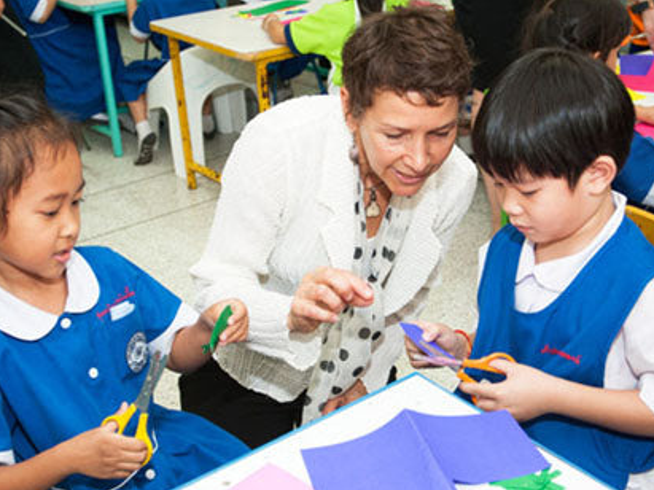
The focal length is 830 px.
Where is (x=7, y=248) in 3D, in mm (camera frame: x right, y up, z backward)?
(-458, -6, -1197)

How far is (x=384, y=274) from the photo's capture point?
64.5 inches

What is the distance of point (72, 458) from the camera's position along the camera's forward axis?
114 cm

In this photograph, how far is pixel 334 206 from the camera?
1.51m

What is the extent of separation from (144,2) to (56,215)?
3107 mm

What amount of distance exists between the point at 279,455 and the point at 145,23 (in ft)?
11.2

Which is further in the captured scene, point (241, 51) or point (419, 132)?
point (241, 51)

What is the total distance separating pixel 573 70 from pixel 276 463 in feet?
2.38

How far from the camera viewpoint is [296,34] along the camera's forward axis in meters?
3.31

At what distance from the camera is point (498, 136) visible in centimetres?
127

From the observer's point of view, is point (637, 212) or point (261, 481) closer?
point (261, 481)

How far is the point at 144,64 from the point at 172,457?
3.10 meters

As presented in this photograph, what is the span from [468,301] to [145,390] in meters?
1.73

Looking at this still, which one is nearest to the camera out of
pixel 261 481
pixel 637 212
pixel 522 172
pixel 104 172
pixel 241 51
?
pixel 261 481

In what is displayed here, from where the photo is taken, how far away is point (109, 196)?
382cm

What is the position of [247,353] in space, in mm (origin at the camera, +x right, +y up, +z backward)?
(-159, -218, -1657)

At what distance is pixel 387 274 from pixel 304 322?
30 centimetres

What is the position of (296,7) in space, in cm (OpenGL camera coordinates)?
(-14, 113, -391)

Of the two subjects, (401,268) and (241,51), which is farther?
(241,51)

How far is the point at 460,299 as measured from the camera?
2799 mm

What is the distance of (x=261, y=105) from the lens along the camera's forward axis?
11.5ft

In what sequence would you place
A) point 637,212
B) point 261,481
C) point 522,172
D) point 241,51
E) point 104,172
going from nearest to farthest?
point 261,481, point 522,172, point 637,212, point 241,51, point 104,172

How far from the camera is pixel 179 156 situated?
402cm
